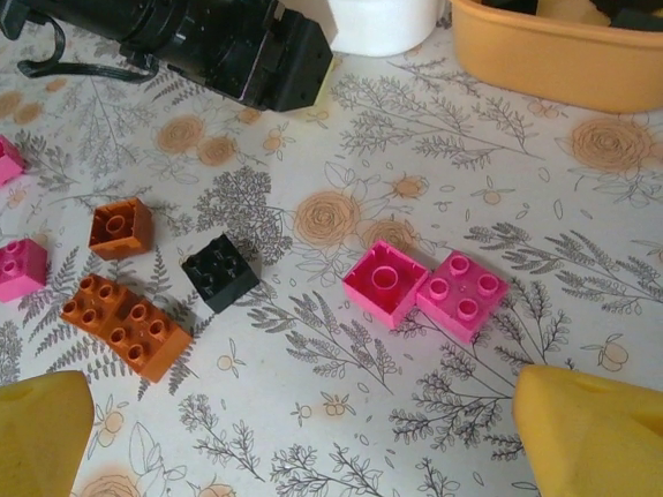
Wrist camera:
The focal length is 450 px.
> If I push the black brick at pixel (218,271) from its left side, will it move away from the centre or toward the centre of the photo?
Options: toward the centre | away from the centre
toward the centre
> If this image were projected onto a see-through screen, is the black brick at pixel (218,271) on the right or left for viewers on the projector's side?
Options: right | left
left
